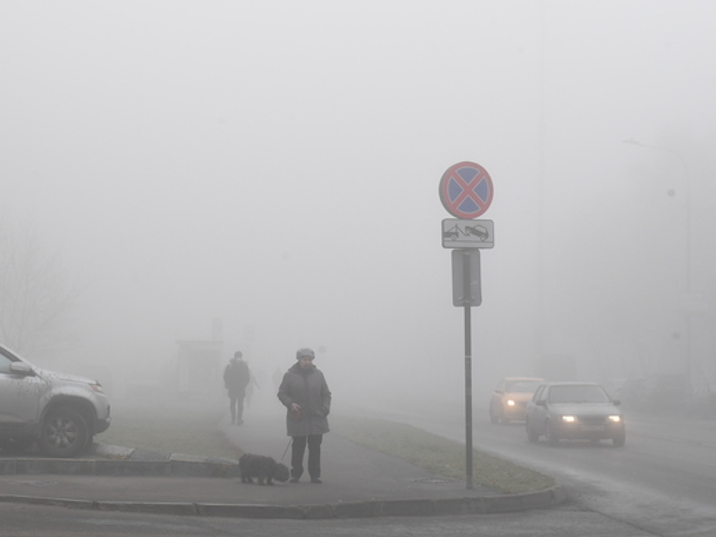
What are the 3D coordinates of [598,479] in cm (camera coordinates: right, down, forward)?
(325, 286, 1454)

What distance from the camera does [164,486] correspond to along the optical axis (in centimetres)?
1152

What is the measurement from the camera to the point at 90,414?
15201 mm

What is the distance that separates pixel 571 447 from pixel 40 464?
11.6m

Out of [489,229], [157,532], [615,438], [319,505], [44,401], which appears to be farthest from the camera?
[615,438]

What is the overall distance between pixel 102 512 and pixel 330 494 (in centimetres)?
260

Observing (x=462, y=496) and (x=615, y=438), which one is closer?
(x=462, y=496)

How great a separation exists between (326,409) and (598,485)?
12.4 feet

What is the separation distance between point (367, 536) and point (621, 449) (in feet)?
42.0

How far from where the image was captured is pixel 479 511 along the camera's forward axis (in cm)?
1079

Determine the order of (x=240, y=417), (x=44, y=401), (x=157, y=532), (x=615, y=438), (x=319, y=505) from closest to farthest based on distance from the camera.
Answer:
(x=157, y=532) < (x=319, y=505) < (x=44, y=401) < (x=615, y=438) < (x=240, y=417)

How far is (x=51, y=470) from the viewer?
1303 cm

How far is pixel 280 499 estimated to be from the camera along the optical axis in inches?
418

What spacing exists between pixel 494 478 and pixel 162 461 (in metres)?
4.08

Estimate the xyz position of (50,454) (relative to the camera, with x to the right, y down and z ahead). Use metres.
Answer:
(-4.34, 2.63, 14.81)

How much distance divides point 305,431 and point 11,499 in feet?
12.5

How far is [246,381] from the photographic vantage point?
2596cm

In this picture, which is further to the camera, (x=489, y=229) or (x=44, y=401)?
(x=44, y=401)

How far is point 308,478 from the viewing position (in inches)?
518

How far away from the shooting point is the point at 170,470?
12998mm

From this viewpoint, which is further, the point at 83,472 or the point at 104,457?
the point at 104,457

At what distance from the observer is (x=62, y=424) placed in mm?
14953

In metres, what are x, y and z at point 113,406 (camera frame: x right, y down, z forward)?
(-9.38, 5.30, 40.44)
